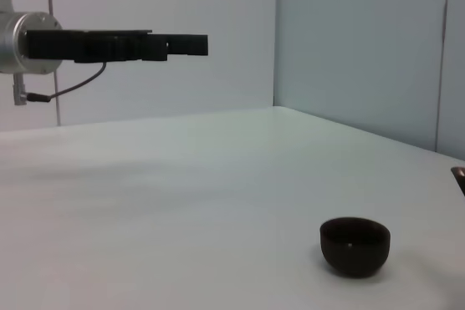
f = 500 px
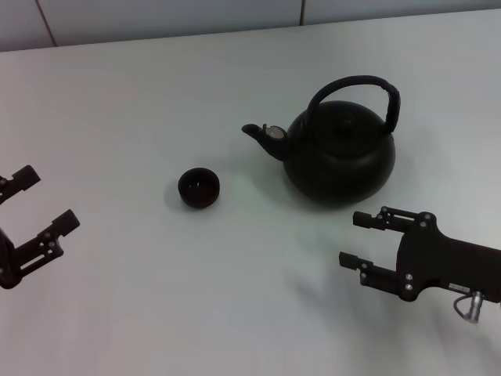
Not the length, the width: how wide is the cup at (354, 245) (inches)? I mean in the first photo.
Roughly 1.9 inches.

